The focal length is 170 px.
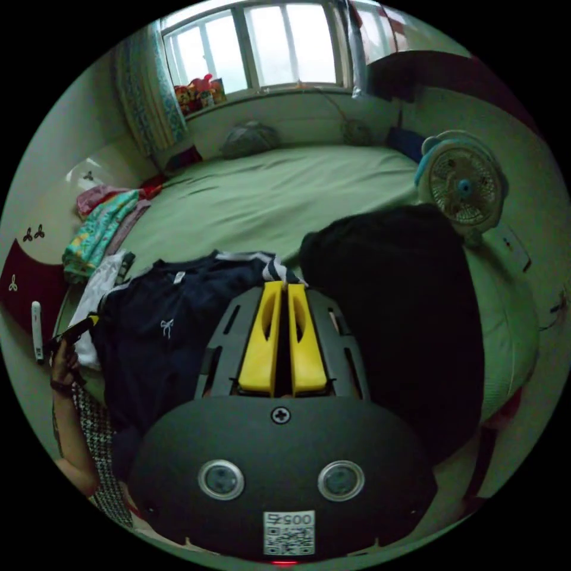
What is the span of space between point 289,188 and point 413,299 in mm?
527

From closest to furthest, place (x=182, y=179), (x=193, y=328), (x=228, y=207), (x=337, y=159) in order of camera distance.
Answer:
(x=193, y=328) → (x=228, y=207) → (x=337, y=159) → (x=182, y=179)

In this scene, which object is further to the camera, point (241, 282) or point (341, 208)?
point (341, 208)

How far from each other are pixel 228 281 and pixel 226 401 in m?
0.28

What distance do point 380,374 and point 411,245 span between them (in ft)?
0.58

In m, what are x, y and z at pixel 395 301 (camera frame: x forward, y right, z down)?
(0.165, 0.123, 0.012)

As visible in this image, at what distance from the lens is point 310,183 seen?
52.2 cm

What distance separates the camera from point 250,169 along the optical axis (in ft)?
2.31

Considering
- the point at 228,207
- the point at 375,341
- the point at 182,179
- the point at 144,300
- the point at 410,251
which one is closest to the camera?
the point at 375,341

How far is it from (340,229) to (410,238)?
10.6 cm

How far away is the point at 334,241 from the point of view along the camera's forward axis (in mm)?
217

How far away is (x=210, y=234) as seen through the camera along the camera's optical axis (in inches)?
16.44

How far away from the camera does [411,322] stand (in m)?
0.15

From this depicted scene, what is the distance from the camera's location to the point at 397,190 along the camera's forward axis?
442mm

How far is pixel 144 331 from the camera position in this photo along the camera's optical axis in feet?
0.92

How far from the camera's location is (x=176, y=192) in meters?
0.73

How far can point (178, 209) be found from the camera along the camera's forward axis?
0.57 m

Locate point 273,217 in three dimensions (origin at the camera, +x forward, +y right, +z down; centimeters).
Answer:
(41.2, -3.5, -19.2)

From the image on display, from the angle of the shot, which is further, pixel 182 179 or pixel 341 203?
pixel 182 179

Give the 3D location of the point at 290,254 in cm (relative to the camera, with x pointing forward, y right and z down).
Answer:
(31.8, 0.7, -7.0)

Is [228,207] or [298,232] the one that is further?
[228,207]

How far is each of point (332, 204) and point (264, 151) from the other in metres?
0.90

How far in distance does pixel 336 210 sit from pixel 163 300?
485 mm
